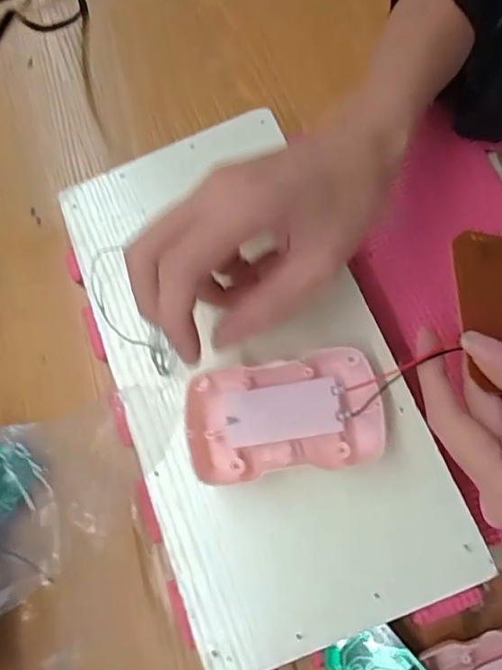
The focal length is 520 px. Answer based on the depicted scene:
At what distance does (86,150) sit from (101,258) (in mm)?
145

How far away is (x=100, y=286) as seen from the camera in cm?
28.4

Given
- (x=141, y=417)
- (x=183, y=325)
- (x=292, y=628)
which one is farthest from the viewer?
(x=141, y=417)

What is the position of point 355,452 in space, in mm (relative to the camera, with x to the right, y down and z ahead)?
(46, 52, 232)

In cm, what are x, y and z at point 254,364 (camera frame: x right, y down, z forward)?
(0.2, 1.4, 24.7)

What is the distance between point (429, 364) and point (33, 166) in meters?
0.338

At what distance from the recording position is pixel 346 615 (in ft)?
0.739

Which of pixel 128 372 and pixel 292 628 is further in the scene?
pixel 128 372

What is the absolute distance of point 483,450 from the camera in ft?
0.660

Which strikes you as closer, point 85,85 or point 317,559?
point 317,559

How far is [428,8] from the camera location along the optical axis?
0.894 feet

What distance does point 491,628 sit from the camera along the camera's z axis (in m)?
0.259

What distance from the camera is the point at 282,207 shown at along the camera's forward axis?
204mm

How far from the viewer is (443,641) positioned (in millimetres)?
259

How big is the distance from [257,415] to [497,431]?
0.103 metres

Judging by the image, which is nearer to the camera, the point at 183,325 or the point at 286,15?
the point at 183,325

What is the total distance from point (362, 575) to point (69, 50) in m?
0.411

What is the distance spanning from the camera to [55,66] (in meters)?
0.404

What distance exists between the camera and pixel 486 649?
9.73 inches

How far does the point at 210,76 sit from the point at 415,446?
302 millimetres

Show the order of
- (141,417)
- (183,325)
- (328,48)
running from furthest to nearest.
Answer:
1. (328,48)
2. (141,417)
3. (183,325)

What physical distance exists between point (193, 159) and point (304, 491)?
194mm

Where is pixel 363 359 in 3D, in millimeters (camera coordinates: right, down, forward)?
(53, 12, 244)
